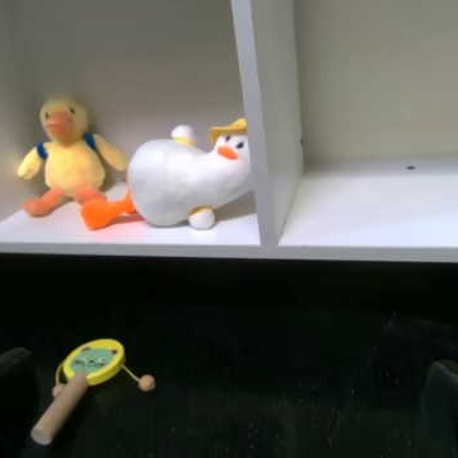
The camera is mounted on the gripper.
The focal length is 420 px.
**If a level laser beam moves downward across the image from its top, which of the white plush duck near <185, 180> or the rattle does it cross first?**
the white plush duck

**Which side of centre would the rattle appear on in a copy of this photo wrongly mirrored left-to-right once, left or right?**
right

**Pulling a string tight with the rattle as the anchor and the white plush duck near <185, 180> as the far end, which way does it stretch in the image, right or left?**
right

**If you had to nudge the yellow plush duck near <75, 172> into the gripper's reach, which direction, left or right, in the camera frame would you nudge it?**
right

**In a horizontally flipped copy of this photo, which side of the white plush duck near <185, 180> would the yellow plush duck near <75, 172> be on: left or right?**
right

